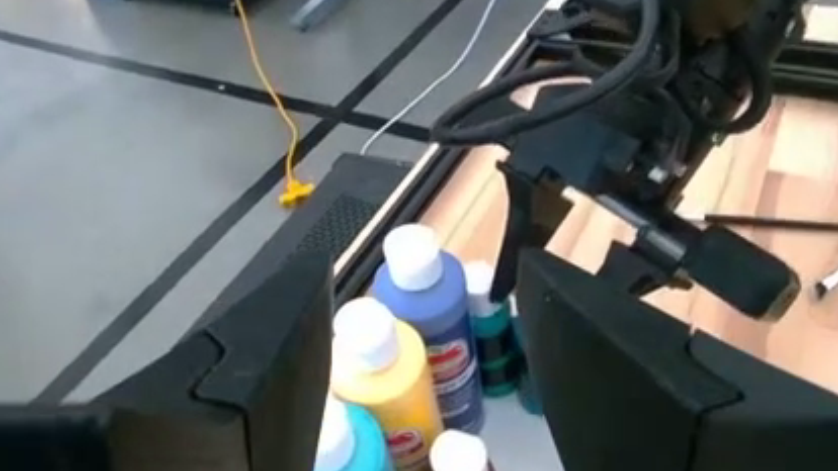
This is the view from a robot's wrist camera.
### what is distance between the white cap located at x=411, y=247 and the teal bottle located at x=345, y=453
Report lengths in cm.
I'd say 10.3 cm.

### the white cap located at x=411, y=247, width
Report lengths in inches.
Around 1.1 in, I'd say.

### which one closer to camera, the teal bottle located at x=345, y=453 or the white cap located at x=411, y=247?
Closer: the teal bottle

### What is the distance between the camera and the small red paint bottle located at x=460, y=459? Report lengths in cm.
Its depth is about 30.5 cm.

